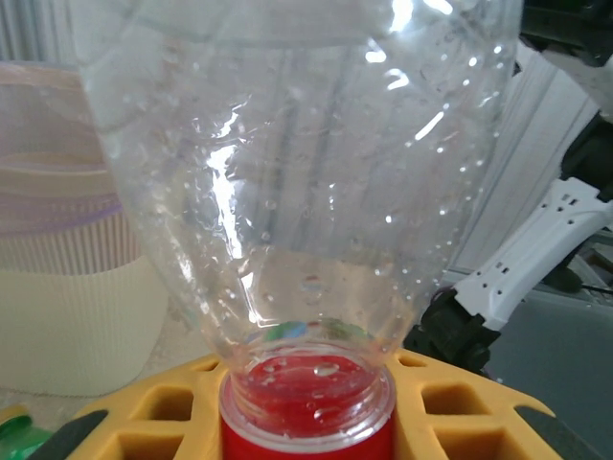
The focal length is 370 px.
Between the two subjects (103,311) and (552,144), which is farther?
(552,144)

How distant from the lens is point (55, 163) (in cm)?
48.8

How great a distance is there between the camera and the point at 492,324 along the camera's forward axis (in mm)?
440

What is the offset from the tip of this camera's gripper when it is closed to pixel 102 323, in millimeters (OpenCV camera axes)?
(-202, 62, 279)

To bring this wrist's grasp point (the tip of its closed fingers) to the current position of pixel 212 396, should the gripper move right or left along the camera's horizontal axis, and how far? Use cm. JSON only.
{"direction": "left", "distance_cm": 1.8}

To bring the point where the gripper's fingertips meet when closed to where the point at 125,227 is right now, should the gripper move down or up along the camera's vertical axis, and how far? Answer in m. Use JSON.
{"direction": "up", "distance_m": 0.034}

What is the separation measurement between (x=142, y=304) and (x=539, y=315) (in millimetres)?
747

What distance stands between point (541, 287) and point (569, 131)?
0.354 metres

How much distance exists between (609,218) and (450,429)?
0.451 m

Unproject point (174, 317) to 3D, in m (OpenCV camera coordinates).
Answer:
(-0.190, 0.134, 0.553)

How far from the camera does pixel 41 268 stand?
12.22 inches

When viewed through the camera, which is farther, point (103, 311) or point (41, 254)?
point (103, 311)

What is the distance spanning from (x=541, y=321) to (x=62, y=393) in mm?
814

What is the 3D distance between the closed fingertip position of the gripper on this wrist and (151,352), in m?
0.470

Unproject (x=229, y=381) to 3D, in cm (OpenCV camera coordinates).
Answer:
(-1.4, 3.0, 7.2)

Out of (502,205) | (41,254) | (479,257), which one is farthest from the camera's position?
(479,257)

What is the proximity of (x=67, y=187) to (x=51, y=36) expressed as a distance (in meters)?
0.536

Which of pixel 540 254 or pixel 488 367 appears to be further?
pixel 488 367

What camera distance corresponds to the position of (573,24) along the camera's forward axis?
0.235 meters

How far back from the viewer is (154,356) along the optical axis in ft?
1.611

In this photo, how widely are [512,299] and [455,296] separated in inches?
2.64

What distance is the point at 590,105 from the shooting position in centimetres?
63.7

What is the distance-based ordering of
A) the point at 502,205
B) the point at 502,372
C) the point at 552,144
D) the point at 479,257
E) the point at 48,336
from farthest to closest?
the point at 479,257
the point at 502,205
the point at 552,144
the point at 502,372
the point at 48,336

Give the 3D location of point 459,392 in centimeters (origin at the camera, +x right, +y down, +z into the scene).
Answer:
(2.8, 3.0, 6.7)

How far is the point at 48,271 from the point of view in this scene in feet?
1.027

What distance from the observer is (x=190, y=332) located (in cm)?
53.7

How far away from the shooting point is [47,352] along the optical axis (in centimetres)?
37.5
